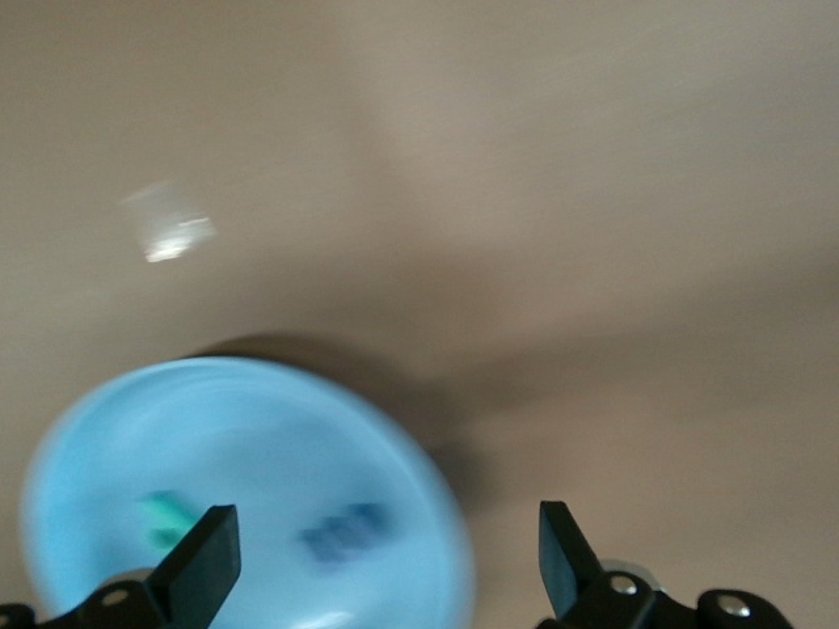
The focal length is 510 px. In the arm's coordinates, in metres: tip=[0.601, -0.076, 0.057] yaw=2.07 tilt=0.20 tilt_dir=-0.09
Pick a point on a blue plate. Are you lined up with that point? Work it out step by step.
Blue plate: at (357, 543)
Going straight down, the gripper lands at: (410, 445)
Gap right in the image ≈ -0.028 m
Gap up in the image ≈ -0.059 m
Image right, in the arm's axes = (cos(yaw), sin(yaw)) = (cos(2.07), sin(2.07)) = (-0.479, 0.878)
Image up, in the arm's axes = (-sin(yaw), cos(yaw)) = (-0.878, -0.479)
Move = gap right × image right + gap up × image up = -0.028 × (-0.479, 0.878) + (-0.059) × (-0.878, -0.479) = (0.065, 0.004) m
Target = tip + move = (0.601, -0.076) + (0.065, 0.004) = (0.666, -0.072) m
Distance to move = √(0.065² + 0.004²) = 0.065 m
Lined up (within 0.02 m)? 0.065 ≥ 0.02, so no
